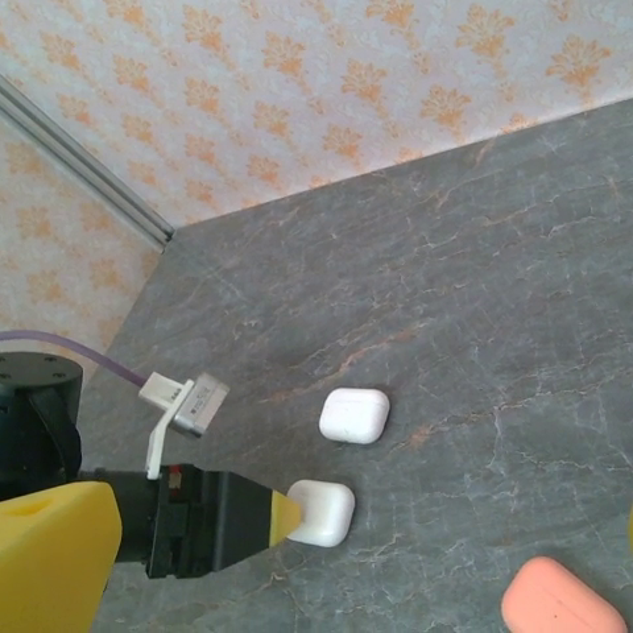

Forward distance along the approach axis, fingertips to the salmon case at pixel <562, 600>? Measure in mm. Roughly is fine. 104 mm
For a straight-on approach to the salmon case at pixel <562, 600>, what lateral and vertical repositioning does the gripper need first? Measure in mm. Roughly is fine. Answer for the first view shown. Right by 98 mm; down by 178 mm
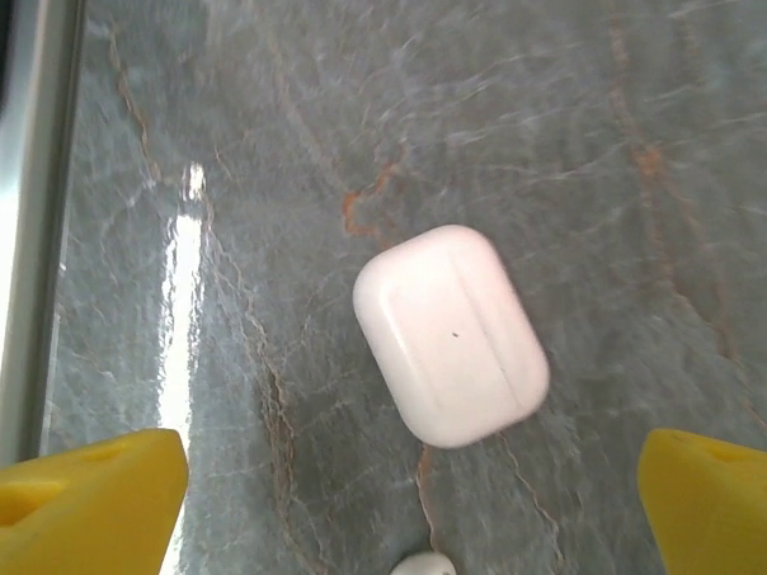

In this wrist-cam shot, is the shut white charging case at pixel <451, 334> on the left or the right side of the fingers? Right
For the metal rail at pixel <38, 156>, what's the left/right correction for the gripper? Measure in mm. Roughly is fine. Left by 117 mm
